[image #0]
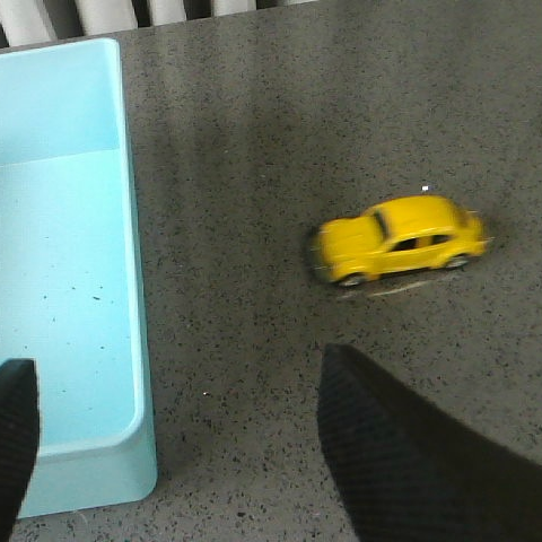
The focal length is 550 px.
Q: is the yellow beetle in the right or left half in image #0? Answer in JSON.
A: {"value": "right"}
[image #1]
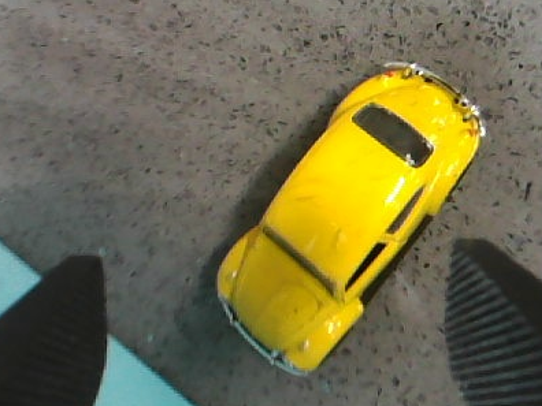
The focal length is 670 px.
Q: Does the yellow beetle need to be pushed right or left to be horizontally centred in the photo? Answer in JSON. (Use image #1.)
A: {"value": "left"}
